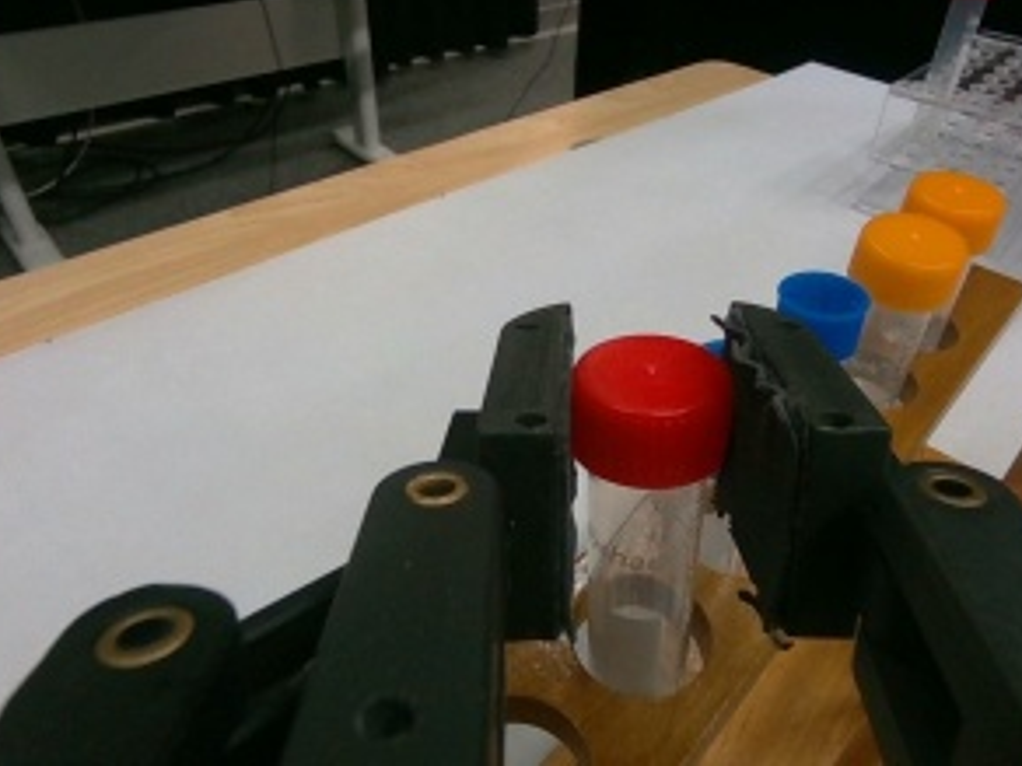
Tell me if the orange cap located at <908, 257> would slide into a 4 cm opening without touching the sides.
yes
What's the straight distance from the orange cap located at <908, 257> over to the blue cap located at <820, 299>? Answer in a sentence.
The estimated distance from the blue cap located at <820, 299> to the orange cap located at <908, 257> is 2.3 cm.
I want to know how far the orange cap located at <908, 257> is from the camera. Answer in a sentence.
The picture puts the orange cap located at <908, 257> at a depth of 14.6 cm.
